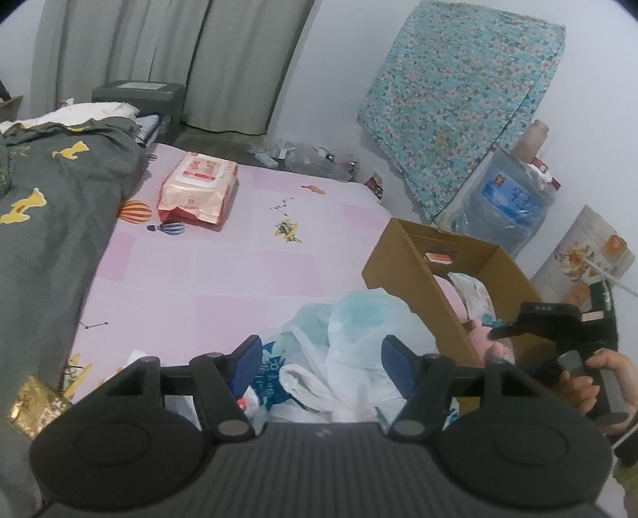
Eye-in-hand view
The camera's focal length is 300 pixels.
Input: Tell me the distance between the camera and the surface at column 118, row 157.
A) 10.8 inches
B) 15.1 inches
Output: B
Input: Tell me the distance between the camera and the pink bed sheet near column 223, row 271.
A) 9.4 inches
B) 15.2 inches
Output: B
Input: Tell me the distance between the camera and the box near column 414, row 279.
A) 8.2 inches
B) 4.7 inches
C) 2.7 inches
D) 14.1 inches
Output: D
